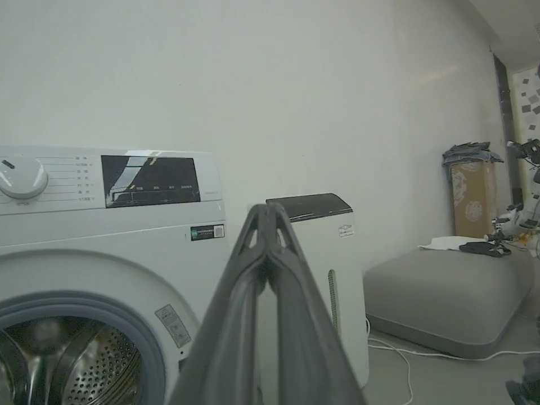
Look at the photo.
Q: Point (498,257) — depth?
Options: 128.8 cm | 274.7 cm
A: 128.8 cm
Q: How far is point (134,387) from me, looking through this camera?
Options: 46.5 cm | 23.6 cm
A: 46.5 cm
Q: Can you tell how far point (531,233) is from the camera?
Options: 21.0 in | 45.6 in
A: 45.6 in
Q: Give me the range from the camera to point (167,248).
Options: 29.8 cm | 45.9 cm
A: 45.9 cm
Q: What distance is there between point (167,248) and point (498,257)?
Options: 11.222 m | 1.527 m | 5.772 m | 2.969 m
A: 1.527 m
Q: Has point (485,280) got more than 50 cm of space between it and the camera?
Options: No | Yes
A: Yes
